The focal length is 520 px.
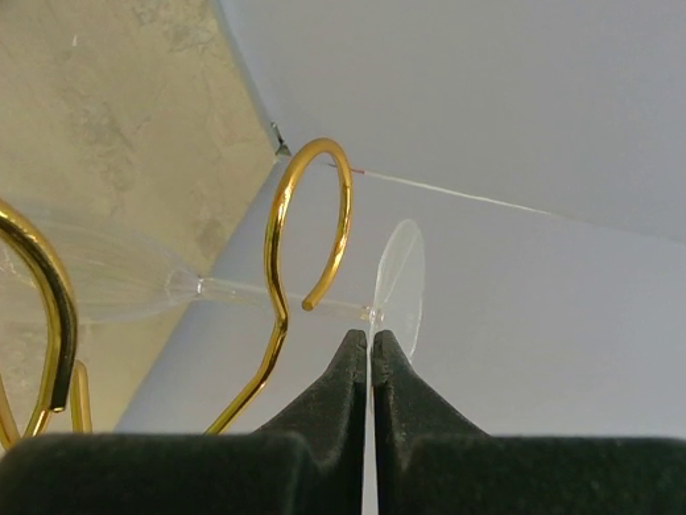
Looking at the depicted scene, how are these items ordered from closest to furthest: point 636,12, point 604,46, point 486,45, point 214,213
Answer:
point 636,12 < point 604,46 < point 486,45 < point 214,213

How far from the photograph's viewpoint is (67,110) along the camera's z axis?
0.406 metres

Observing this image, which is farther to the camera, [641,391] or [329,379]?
[641,391]

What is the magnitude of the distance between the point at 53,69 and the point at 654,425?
0.601 m

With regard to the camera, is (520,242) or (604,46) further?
(520,242)

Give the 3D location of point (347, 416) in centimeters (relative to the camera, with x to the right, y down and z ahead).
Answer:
(0.1, 2.6, 8.3)

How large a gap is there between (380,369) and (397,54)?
46.7 cm

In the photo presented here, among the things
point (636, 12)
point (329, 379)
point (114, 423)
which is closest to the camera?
point (329, 379)

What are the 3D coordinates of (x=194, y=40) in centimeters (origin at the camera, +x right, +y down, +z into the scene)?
(-14.1, -20.7, 50.7)

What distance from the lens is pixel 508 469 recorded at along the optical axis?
0.103 ft

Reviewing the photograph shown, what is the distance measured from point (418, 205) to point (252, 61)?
10.31 inches

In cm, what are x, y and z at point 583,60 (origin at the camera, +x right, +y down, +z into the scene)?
(20.6, -16.9, 43.4)

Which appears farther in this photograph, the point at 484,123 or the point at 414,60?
the point at 484,123

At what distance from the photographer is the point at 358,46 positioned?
52.4 cm

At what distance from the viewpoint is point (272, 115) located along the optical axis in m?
0.679

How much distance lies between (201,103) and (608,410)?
51.3 centimetres

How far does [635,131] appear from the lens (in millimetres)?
476

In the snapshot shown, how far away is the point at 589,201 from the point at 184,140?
44.6cm

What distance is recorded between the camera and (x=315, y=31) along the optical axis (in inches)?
20.85

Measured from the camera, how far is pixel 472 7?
435 mm

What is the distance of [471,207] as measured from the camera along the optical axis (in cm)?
64.8

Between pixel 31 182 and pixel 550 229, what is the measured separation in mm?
527

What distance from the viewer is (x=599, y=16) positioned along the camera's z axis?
0.397 metres
